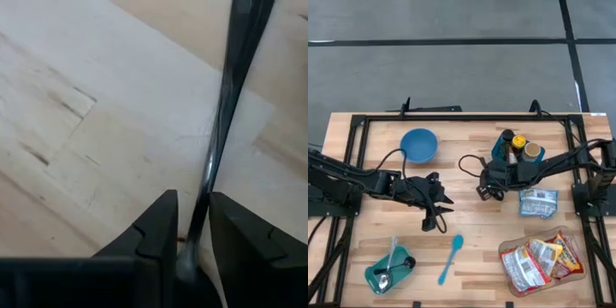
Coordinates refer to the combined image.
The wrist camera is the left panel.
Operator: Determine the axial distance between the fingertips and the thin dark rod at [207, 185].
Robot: Roughly 16 mm.
